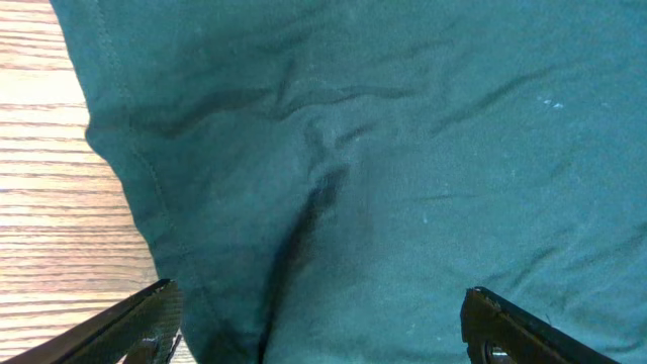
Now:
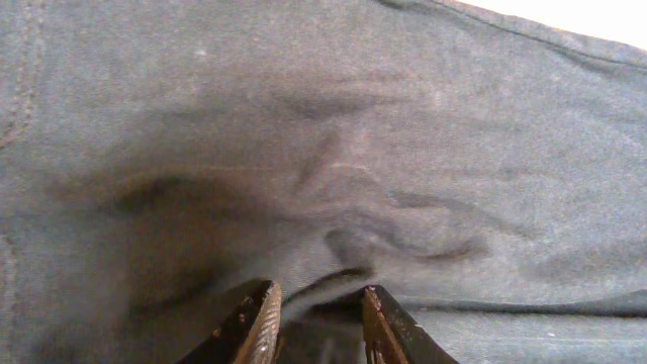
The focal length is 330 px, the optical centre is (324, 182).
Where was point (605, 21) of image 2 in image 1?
out of view
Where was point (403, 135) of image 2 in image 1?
out of view
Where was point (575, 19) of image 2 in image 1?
out of view
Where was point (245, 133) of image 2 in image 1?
out of view
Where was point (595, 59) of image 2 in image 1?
out of view
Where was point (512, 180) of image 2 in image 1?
out of view
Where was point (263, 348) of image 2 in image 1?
on the gripper
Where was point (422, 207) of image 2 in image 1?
out of view
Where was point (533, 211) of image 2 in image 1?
out of view
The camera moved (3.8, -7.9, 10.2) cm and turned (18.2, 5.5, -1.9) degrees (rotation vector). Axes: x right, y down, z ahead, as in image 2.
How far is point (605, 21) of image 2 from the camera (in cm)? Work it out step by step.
In image 1: out of view, so can't triangulate
Depth ≈ 15.4 cm
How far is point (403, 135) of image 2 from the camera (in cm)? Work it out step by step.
In image 1: out of view, so can't triangulate
Depth ≈ 12.2 cm
